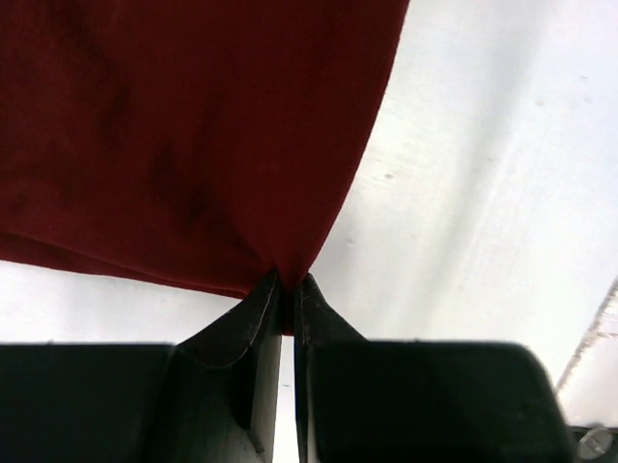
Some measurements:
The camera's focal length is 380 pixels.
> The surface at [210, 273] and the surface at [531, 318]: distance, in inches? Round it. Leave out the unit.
8
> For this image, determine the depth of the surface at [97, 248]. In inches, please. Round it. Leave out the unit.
6
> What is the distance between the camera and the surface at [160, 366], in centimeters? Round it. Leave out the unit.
4
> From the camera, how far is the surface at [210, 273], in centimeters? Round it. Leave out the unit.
16
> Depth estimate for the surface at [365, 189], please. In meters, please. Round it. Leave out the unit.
0.18
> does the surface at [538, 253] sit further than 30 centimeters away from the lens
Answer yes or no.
No.
